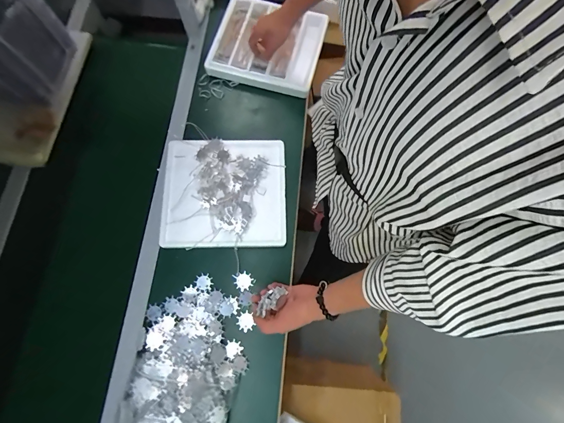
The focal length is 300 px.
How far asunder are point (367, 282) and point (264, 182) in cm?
34.9

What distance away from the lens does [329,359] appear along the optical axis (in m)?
1.287

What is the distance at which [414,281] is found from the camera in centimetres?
36.6

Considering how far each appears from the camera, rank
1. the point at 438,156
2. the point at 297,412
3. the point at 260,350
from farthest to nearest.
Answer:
the point at 297,412 > the point at 260,350 > the point at 438,156

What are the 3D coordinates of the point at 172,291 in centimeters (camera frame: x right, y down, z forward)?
(-23.1, 16.7, 63.2)

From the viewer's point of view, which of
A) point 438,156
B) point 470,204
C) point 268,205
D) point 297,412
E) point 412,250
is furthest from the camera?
point 297,412

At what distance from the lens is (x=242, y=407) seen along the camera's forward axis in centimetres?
58.2

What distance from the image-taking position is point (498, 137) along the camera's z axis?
0.560ft

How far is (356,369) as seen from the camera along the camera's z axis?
1.261 metres

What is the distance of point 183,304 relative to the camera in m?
0.621

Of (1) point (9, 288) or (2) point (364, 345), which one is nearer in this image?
(1) point (9, 288)

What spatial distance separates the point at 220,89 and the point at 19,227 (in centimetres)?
56.3

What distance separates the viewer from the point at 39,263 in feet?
2.277

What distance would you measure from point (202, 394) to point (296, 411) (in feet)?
1.705

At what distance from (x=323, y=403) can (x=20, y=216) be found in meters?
0.950

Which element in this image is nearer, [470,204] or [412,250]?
[470,204]

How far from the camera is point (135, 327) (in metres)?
0.621

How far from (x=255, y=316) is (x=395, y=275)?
261 mm

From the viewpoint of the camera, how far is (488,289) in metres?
0.281

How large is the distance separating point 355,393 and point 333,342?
0.399m

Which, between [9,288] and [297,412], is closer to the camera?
[9,288]

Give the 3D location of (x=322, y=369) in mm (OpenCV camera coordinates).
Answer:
(171, 659, 1258)

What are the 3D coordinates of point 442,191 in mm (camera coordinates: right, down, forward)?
(114, -14, 213)
